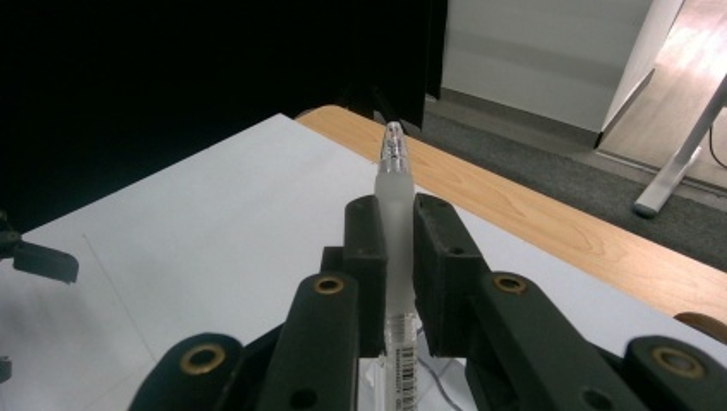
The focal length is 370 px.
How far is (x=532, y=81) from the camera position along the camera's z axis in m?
1.549

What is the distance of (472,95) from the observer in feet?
5.814

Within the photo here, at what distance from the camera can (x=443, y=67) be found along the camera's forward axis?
1.799 m

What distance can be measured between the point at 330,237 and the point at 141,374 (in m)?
0.190

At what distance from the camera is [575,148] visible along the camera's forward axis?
1536 mm

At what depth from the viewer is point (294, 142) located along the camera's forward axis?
50.3 cm

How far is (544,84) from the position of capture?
1520 mm

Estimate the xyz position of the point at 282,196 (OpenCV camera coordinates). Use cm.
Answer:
(-9.0, -1.1, 42.2)

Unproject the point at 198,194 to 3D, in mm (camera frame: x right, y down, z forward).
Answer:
(-190, -14, 432)

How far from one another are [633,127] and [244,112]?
5.321 ft

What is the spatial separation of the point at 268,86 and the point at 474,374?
3.726 feet

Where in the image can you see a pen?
[393,184]

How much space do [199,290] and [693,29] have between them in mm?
3338

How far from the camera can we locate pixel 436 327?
77 mm

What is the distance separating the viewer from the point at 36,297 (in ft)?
1.101

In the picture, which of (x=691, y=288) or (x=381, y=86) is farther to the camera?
(x=381, y=86)

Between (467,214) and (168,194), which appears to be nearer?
(467,214)

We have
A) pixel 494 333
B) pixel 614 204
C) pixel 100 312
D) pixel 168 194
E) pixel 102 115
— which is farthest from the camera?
pixel 614 204
